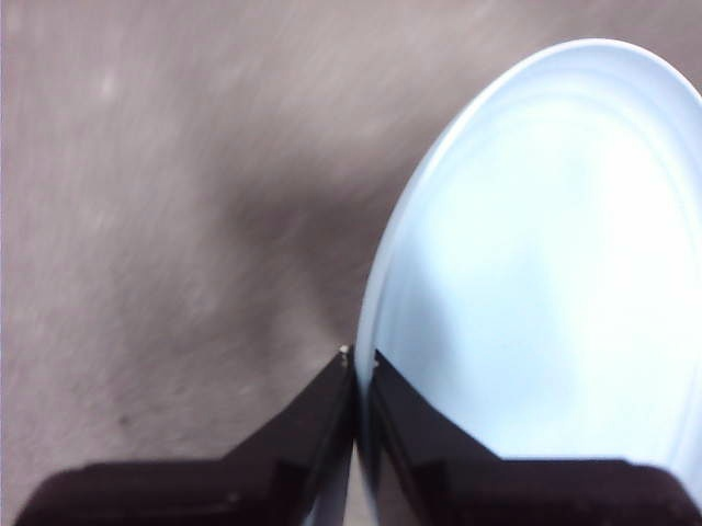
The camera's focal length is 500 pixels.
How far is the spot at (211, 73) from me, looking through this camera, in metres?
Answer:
0.321
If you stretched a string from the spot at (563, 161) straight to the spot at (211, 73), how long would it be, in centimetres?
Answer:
23.7
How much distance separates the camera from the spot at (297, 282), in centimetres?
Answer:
27.5
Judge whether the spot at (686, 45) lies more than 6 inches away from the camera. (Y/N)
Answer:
Y
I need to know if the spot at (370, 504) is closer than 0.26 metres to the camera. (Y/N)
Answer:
Y
